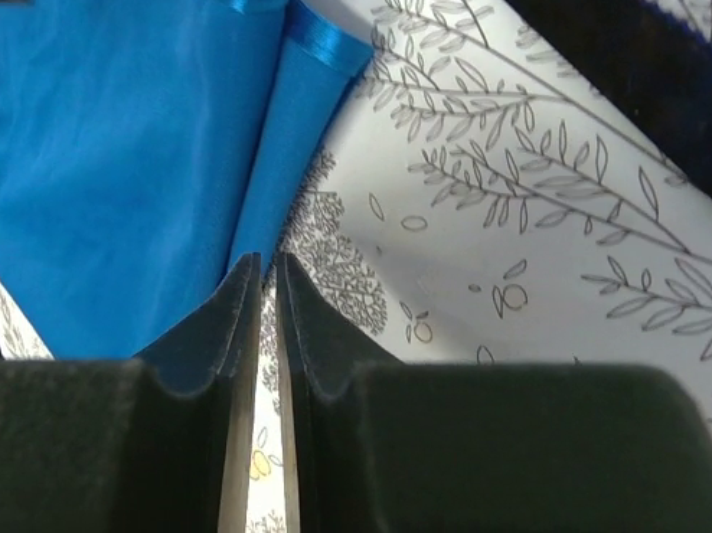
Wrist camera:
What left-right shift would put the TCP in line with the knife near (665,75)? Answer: 2.9 in to the right
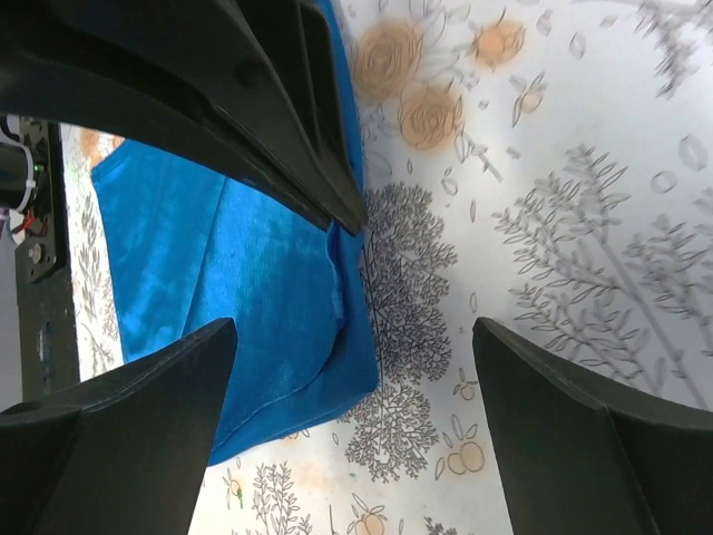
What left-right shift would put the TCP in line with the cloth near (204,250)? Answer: 3.7 in to the left
